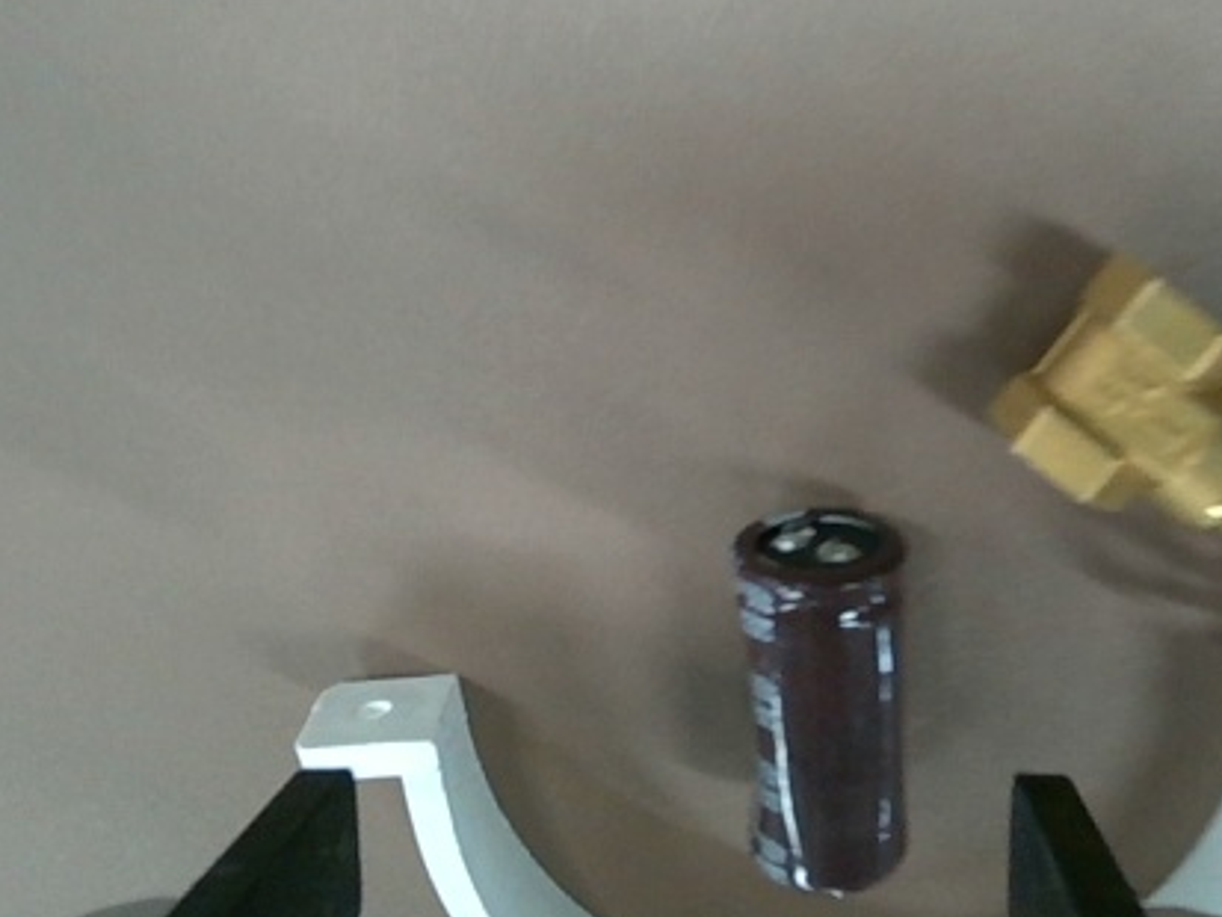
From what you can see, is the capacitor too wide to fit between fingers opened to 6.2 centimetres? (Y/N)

N.

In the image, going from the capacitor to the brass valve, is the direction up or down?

up

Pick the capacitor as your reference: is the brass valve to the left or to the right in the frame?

right

